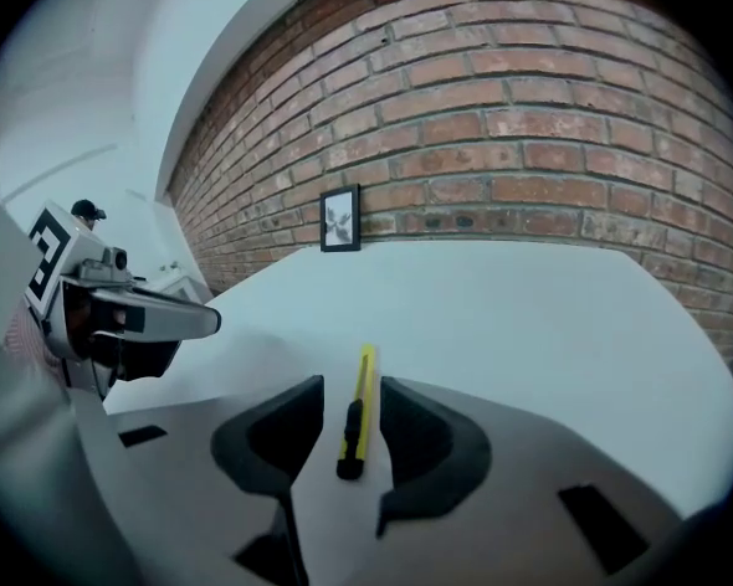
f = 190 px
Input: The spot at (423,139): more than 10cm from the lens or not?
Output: Yes
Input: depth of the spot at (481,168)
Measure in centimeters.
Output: Approx. 27cm
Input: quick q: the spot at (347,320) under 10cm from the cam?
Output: No
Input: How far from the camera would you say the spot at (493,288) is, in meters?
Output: Approx. 0.21m
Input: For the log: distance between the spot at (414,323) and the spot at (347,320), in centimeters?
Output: Approx. 8cm
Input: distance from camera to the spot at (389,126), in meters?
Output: Approx. 0.29m
